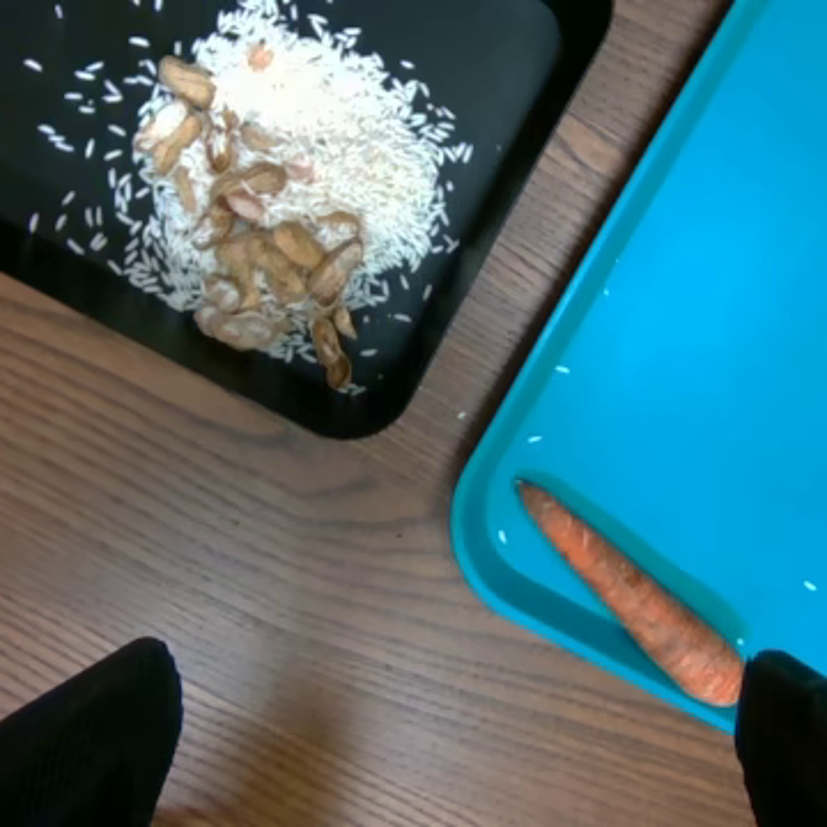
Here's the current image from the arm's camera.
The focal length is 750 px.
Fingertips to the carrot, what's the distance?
The distance separating the carrot from the fingertips is 23.0 centimetres.
